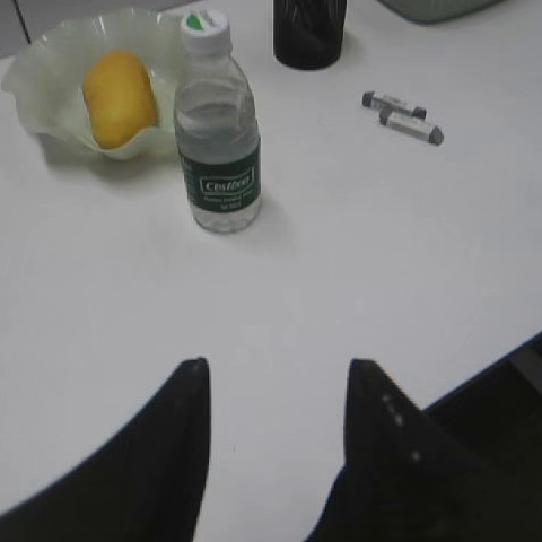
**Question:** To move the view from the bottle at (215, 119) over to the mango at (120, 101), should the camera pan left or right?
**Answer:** left

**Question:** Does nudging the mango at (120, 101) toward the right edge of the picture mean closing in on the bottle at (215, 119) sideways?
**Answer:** yes

